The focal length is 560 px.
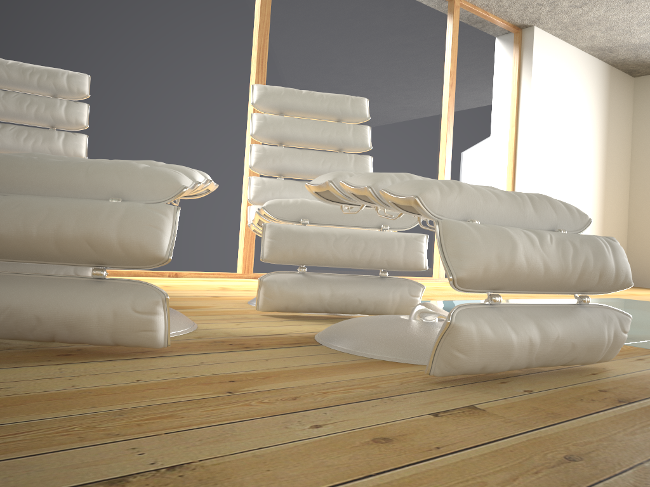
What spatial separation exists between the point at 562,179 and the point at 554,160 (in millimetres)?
245

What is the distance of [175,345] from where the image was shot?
1.23m

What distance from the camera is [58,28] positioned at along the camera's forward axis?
291 centimetres

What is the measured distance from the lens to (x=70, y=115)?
2480mm

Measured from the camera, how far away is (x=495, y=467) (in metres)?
0.63

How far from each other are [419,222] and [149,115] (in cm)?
240

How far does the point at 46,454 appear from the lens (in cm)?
59

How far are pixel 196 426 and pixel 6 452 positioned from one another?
0.21 metres

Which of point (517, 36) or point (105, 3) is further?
point (517, 36)

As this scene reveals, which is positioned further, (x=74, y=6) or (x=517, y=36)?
(x=517, y=36)

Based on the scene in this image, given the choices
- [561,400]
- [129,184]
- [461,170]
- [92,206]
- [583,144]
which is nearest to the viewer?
[561,400]

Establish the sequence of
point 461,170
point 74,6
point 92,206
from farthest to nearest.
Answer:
point 461,170, point 74,6, point 92,206

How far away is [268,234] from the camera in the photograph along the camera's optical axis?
178 cm

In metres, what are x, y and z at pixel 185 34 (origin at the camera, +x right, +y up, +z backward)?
(-0.83, 1.14, -3.34)

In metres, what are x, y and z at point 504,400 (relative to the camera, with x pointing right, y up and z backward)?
(0.30, -0.29, -0.93)

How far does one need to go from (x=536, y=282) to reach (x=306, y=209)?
933mm

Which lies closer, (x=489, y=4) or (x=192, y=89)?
(x=192, y=89)

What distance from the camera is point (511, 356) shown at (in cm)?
104

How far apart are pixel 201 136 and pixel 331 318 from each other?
192 cm

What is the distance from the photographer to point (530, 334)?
1.07 m

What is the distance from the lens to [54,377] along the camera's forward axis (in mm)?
900

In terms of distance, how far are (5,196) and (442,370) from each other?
0.90 metres

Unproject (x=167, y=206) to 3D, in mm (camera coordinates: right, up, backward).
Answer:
(-315, 40, -1124)
